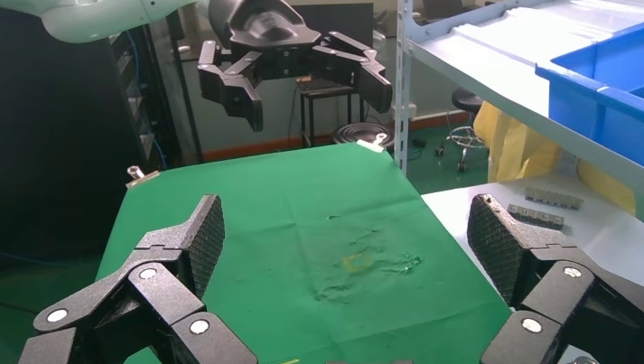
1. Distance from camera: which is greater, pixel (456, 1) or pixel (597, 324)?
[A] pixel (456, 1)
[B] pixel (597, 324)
[A] pixel (456, 1)
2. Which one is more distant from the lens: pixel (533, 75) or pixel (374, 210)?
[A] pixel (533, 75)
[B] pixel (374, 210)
[B] pixel (374, 210)
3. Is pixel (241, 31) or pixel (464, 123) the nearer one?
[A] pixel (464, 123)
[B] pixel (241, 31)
[B] pixel (241, 31)
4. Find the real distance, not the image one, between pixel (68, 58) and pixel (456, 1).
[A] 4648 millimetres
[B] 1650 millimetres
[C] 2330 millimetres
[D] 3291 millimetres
[C] 2330 millimetres
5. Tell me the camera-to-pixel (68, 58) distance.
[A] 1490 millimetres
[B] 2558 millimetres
[A] 1490 millimetres
